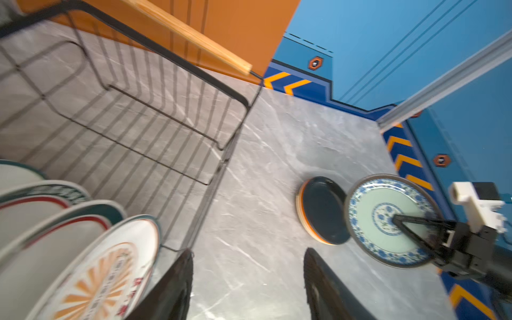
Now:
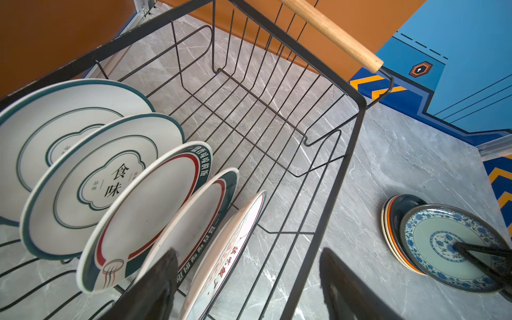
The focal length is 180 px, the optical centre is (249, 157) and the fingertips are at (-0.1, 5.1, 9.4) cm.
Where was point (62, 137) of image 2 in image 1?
out of view
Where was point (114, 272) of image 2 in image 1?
out of view
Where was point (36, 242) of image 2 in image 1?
out of view
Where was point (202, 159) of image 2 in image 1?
[68, 195]
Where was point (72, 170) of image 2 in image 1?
out of view
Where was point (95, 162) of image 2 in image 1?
out of view
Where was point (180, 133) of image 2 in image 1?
[33, 172]
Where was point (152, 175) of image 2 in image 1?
out of view
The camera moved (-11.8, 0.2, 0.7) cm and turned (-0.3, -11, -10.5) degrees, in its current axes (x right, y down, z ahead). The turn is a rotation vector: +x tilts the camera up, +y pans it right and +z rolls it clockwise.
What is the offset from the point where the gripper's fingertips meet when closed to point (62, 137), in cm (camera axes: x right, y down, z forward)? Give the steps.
Same point in image 1: out of view, so can't triangulate
Depth by eye ≈ 18.5 cm
Right of the camera ≈ -19.3 cm
Down from the camera ≈ -1.9 cm
Offset = (right, down, depth) - fingertips = (-19.3, -1.9, 18.5) - (-0.1, 5.1, 9.4) = (-19.2, -7.0, 9.1) cm
Between the fingers? no
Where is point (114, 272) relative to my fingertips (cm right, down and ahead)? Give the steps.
Same point in image 1: out of view, so can't triangulate
Depth by eye ≈ 19.6 cm
Right of the camera ≈ -14.8 cm
Down from the camera ≈ 11.8 cm
Offset = (right, down, depth) - fingertips = (-14.8, 11.8, 19.6) - (-0.1, 5.1, 9.4) = (-14.7, 6.7, 10.2) cm
Between the fingers? no
